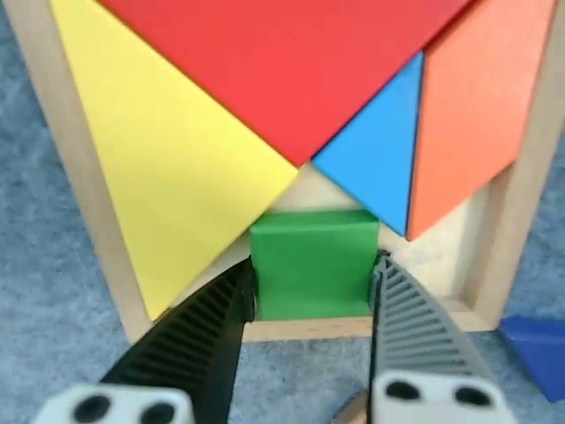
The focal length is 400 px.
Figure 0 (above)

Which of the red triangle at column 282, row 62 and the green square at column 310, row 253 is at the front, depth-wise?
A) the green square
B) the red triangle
B) the red triangle
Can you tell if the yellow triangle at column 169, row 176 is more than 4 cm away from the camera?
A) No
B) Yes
B) Yes
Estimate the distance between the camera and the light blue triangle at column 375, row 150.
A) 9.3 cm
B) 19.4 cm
A) 9.3 cm
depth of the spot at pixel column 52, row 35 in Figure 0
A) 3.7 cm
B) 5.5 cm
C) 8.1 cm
C) 8.1 cm
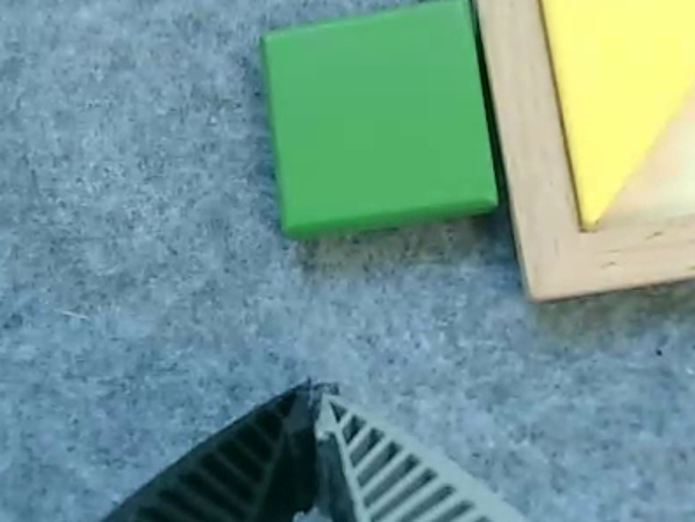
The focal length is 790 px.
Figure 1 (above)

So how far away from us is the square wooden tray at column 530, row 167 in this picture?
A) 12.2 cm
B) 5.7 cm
A) 12.2 cm
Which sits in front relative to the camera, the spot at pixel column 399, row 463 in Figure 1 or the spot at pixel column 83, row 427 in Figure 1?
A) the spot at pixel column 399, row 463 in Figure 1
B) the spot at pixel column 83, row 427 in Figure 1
A) the spot at pixel column 399, row 463 in Figure 1
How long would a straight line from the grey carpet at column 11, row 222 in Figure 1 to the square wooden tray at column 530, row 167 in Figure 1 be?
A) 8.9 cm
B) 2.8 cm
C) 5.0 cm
A) 8.9 cm
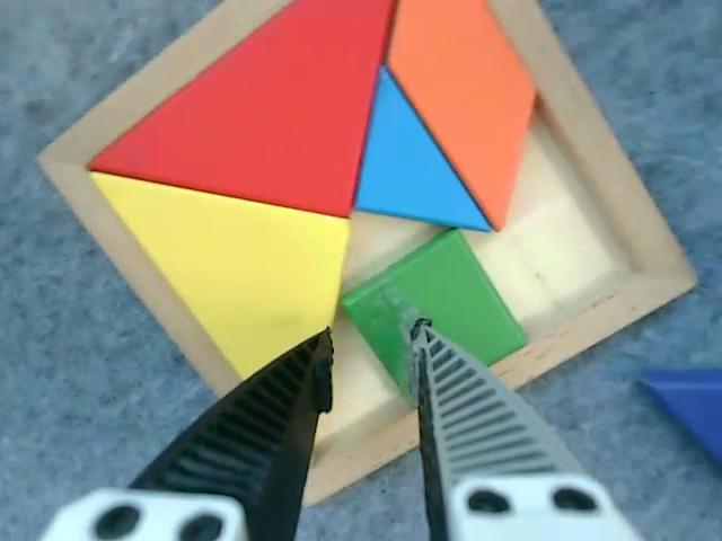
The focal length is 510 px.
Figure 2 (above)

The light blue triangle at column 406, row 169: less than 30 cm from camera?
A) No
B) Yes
B) Yes
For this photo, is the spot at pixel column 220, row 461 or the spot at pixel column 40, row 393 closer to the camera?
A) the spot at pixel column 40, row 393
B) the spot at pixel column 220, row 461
B) the spot at pixel column 220, row 461
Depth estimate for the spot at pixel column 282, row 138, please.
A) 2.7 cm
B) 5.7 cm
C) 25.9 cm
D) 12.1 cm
D) 12.1 cm
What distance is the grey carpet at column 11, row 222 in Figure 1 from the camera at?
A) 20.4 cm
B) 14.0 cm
B) 14.0 cm
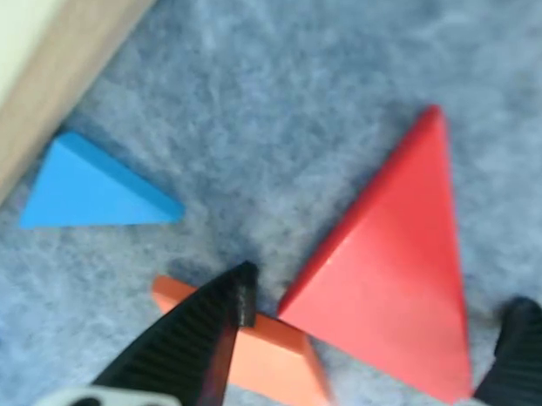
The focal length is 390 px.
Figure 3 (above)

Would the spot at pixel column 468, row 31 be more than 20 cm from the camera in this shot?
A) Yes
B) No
B) No
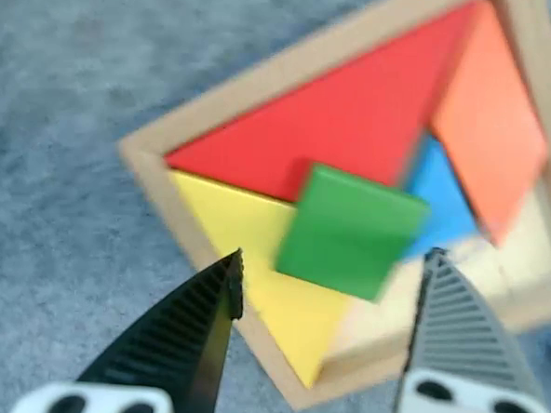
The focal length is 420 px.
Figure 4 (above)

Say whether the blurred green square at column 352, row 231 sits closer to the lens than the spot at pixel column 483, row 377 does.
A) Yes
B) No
B) No
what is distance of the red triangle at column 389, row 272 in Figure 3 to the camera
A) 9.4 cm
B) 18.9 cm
A) 9.4 cm
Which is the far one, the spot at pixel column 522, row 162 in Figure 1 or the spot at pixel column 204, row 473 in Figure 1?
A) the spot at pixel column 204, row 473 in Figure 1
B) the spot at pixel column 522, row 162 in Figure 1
B) the spot at pixel column 522, row 162 in Figure 1
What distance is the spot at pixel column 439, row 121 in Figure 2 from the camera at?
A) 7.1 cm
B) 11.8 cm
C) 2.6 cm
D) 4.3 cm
B) 11.8 cm
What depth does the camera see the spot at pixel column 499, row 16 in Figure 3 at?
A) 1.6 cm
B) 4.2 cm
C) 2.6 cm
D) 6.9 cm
D) 6.9 cm
